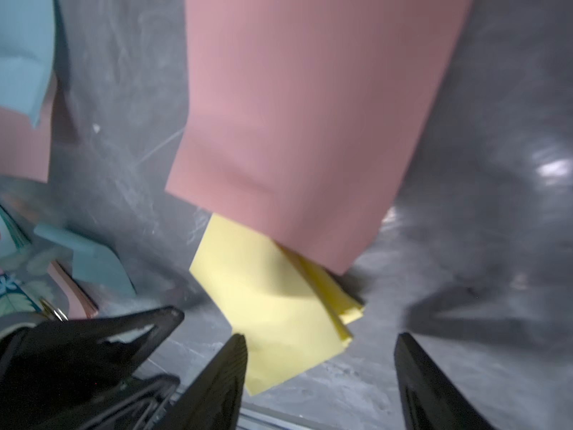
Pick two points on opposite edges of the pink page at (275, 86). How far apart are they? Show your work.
Actual size: about 7.9 cm
Endpoints: (187, 53), (417, 141)
Size in the image = sqrt((417 - 187)^2 + (141 - 53)^2) = 246 px
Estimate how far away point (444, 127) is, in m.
0.06
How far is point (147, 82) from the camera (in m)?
0.10
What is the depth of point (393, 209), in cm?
7.9
